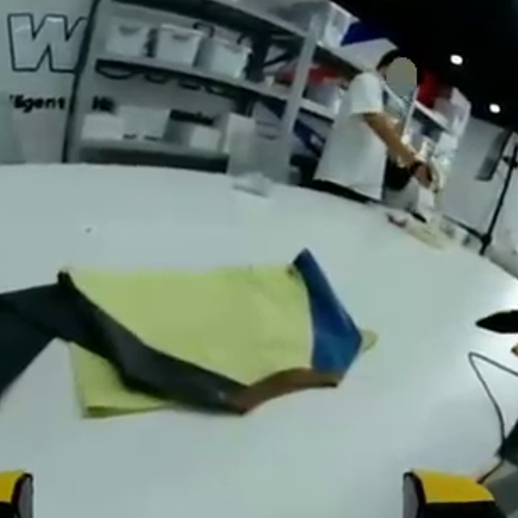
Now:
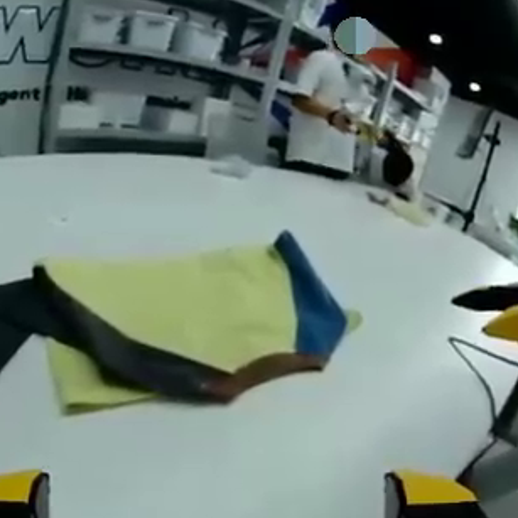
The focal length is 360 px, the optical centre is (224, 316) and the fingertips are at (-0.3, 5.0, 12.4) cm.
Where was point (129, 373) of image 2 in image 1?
[149, 381]
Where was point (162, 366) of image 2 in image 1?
[182, 376]
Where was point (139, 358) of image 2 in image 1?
[159, 367]
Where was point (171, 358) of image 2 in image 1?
[190, 368]
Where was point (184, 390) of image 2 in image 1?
[202, 400]
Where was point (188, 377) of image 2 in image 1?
[206, 387]
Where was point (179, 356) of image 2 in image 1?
[198, 367]
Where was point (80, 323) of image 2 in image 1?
[102, 329]
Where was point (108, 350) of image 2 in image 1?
[130, 357]
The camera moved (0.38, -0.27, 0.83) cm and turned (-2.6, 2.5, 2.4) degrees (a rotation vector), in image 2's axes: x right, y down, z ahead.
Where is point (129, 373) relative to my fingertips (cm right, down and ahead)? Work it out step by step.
Same point in image 1: (149, 381)
Lens distortion: small
Without the rotation = (149, 381) rotated by (2.6, -2.5, -2.4) degrees = (136, 368)
Shift in x = 136 - 129 = 7 px, too small to triangulate
Estimated depth ~ 27.9 cm
Right of the camera ~ -7.7 cm
Down from the camera ~ 4.6 cm
From the fingertips = (right, down, depth) - fingertips = (-7.7, 4.6, 27.9) - (-0.3, 5.0, 12.4) = (-7.4, -0.4, 15.5) cm
Between the fingers? no
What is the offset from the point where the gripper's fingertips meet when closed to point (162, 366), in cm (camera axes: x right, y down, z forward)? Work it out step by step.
Same point in image 1: (182, 376)
Lens distortion: small
Without the rotation = (182, 376) rotated by (2.6, -2.5, -2.4) degrees = (169, 362)
Shift in x = 169 - 162 = 7 px, too small to triangulate
Estimated depth ~ 29.7 cm
Right of the camera = (x - centre x) * depth / focal length = (162 - 224) * 29.7 / 360 = -5.1 cm
Down from the camera = (y - centre y) * depth / focal length = (366 - 316) * 29.7 / 360 = 4.1 cm
From the fingertips = (right, down, depth) - fingertips = (-5.1, 4.1, 29.7) - (-0.3, 5.0, 12.4) = (-4.8, -0.9, 17.3) cm
Between the fingers? no
